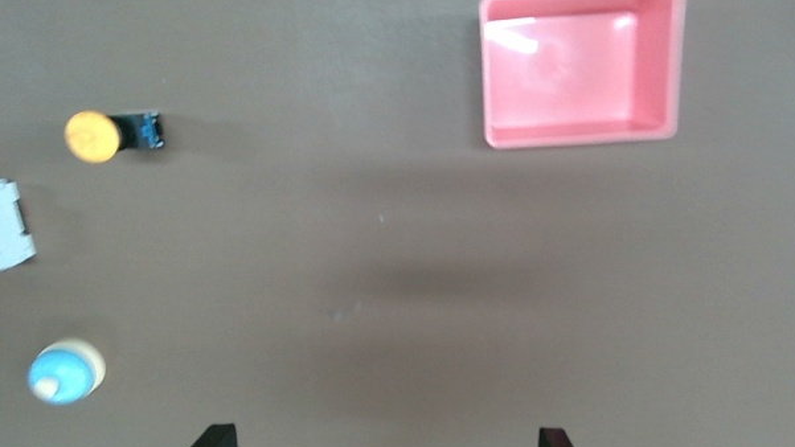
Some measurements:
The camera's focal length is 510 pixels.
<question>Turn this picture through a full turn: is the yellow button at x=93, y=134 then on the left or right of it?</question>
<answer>left</answer>
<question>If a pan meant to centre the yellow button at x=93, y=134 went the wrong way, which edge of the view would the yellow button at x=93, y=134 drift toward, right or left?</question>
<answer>left</answer>
